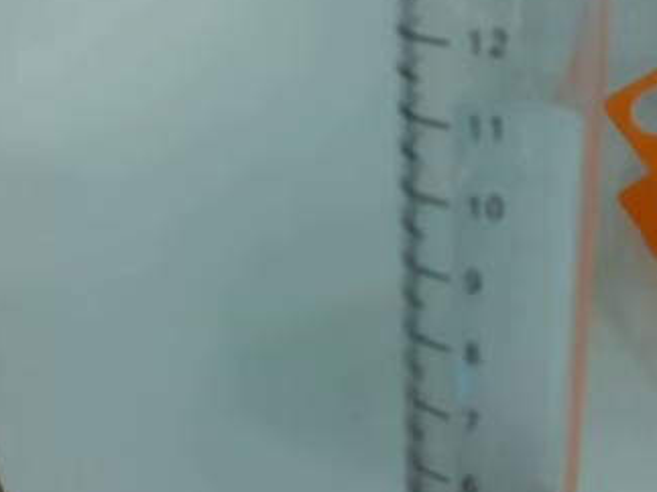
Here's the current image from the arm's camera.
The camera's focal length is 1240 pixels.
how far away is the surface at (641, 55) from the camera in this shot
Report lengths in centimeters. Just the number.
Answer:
40.5
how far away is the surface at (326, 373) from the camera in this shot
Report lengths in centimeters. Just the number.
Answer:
38.4
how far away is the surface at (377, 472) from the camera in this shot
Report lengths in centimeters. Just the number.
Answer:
36.4
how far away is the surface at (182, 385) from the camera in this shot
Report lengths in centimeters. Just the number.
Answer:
39.5
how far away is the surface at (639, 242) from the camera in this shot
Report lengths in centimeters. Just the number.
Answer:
37.4
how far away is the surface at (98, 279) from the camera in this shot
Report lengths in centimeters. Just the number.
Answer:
42.1
